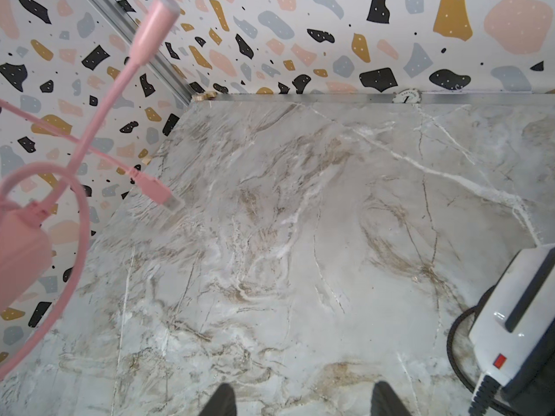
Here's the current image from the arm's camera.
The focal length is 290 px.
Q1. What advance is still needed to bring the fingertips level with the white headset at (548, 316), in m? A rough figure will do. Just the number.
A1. 0.05

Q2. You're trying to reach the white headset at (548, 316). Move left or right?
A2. right

